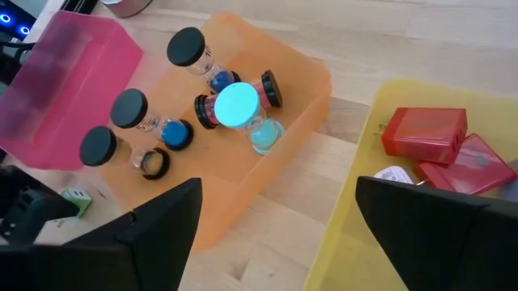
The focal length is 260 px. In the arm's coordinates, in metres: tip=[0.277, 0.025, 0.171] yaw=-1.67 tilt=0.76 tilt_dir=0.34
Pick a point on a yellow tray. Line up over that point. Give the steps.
Yellow tray: at (355, 242)
Spot straight below the gripper: (334, 213)
Error right in the picture ≈ 0.018 m
Error up in the picture ≈ -0.028 m
Picture right, in the arm's axes = (cos(yaw), sin(yaw)) = (cos(-1.67), sin(-1.67)) = (-0.099, -0.995)
Picture up, in the arm's axes = (-sin(yaw), cos(yaw)) = (0.995, -0.099)
Move = error right · picture right + error up · picture up = 0.018 · (-0.099, -0.995) + (-0.028) · (0.995, -0.099) = (-0.030, -0.015) m
Goal = tip + move = (0.277, 0.025) + (-0.030, -0.015) = (0.247, 0.010) m
Distance to move = √((-0.030)² + (-0.015)²) = 0.034 m
Lined up before the move (within 0.02 m)? 0.034 ≥ 0.02, so no
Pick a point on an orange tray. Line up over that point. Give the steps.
Orange tray: at (275, 162)
Spot straight below the gripper: (334, 213)
Error right in the picture ≈ -0.053 m
Error up in the picture ≈ 0.052 m
Picture right, in the arm's axes = (cos(yaw), sin(yaw)) = (cos(-1.67), sin(-1.67)) = (-0.099, -0.995)
Picture up, in the arm's axes = (-sin(yaw), cos(yaw)) = (0.995, -0.099)
Move = error right · picture right + error up · picture up = -0.053 · (-0.099, -0.995) + 0.052 · (0.995, -0.099) = (0.057, 0.048) m
Goal = tip + move = (0.277, 0.025) + (0.057, 0.048) = (0.334, 0.073) m
Distance to move = √(0.057² + 0.048²) = 0.075 m
Lined up before the move (within 0.02 m)? 0.075 ≥ 0.02, so no
